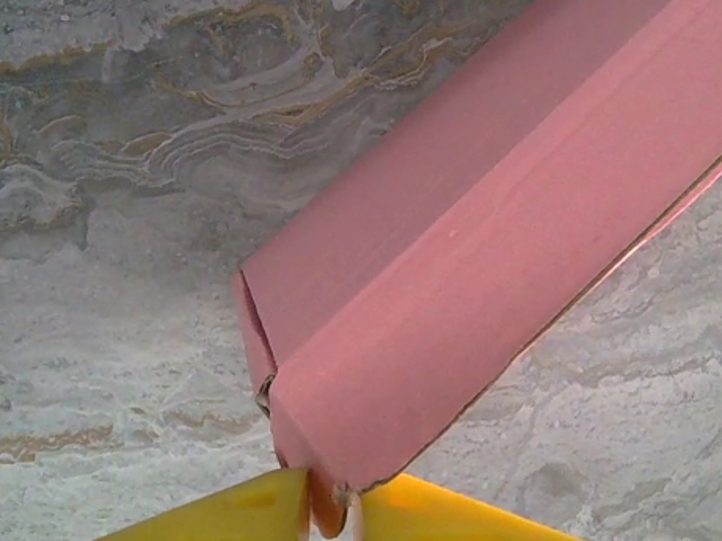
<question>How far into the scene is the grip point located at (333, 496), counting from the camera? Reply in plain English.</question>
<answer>It's 8.8 centimeters away.</answer>
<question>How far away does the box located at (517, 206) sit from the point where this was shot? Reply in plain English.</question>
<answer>The box located at (517, 206) sits about 9.4 centimeters away.</answer>
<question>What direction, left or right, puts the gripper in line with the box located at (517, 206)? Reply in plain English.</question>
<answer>Right, judging by the image.</answer>
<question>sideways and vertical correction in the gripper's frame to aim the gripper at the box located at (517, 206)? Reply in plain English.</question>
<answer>To center the box located at (517, 206) on the tool axis, the gripper moves 2.8 centimeters right and 4.0 centimeters up.</answer>
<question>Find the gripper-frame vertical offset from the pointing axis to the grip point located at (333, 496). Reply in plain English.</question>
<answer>0.5 centimeters up in the tool frame.</answer>
